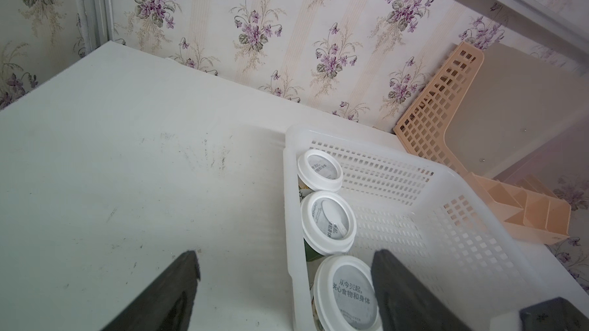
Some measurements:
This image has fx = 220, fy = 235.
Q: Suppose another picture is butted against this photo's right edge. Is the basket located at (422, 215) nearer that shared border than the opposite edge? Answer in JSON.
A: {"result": "yes"}
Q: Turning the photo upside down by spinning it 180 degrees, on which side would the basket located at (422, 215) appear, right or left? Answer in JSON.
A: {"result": "left"}
